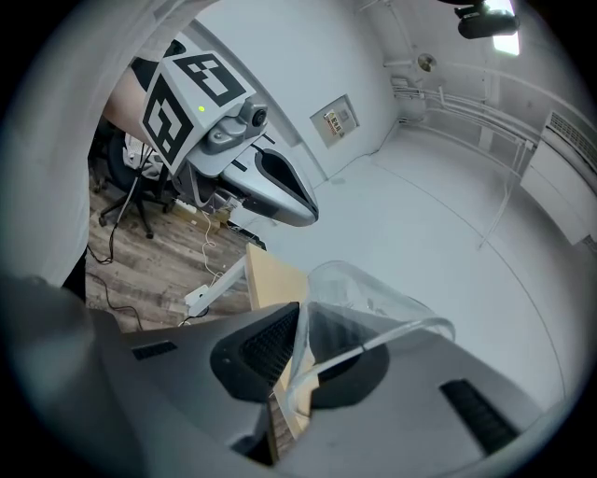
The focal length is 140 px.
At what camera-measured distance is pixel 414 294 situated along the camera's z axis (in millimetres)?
871

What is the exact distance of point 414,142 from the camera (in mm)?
1366

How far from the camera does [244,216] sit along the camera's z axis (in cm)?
176.4

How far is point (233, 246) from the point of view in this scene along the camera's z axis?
1582 millimetres

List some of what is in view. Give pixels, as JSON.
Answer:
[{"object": "cup", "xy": [373, 300]}]

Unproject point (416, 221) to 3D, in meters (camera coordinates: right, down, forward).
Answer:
(1.074, -0.132, 1.087)

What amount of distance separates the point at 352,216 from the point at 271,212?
59.49 inches

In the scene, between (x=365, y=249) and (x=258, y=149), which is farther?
(x=365, y=249)

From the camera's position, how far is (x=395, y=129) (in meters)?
1.55

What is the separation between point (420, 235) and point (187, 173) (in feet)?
4.86

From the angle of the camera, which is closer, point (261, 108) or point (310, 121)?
point (261, 108)

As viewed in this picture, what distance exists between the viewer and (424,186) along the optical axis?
1140 millimetres

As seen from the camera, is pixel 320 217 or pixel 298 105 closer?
pixel 298 105

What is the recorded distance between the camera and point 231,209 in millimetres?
1518

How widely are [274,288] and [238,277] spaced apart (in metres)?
0.22

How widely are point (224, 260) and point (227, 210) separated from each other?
560mm

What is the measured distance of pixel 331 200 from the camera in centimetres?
177.3

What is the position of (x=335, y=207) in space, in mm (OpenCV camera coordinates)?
(429, -349, 1692)
